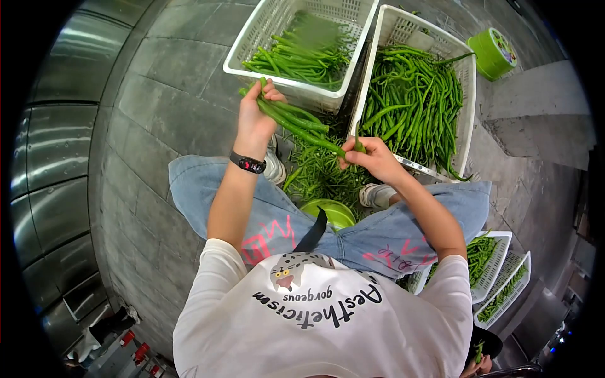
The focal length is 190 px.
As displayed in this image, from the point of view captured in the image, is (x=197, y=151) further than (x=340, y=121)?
Yes

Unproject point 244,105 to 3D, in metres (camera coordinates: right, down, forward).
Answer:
(-0.103, -0.145, 0.281)

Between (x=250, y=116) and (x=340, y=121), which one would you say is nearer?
(x=250, y=116)

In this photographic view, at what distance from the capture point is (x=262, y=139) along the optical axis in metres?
0.292

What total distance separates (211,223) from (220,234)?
27 millimetres

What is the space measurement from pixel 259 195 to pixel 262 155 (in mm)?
135

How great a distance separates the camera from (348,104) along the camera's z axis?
2.377 ft

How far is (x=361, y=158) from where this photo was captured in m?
0.283

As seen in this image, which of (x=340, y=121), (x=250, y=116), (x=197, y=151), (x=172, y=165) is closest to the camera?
(x=250, y=116)

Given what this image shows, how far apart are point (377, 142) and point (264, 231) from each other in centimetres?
28.5

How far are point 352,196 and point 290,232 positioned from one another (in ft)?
1.335

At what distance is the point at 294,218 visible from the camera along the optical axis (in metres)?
0.422

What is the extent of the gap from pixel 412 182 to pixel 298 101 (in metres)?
0.561

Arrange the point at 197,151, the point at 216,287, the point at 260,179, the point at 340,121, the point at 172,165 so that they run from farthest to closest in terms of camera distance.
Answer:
the point at 197,151
the point at 340,121
the point at 260,179
the point at 172,165
the point at 216,287

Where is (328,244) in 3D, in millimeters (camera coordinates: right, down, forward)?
(51, 118, 442)

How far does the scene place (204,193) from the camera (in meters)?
0.328

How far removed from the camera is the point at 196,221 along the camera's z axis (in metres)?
0.354

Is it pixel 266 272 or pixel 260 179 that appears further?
pixel 260 179

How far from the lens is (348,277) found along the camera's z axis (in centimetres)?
28.2

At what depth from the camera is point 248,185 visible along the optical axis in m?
0.314

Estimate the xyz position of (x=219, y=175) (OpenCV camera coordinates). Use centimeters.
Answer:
(-17.6, -3.8, 35.8)

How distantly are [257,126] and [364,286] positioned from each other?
30.3 cm

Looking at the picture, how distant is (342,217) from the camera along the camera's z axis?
647mm
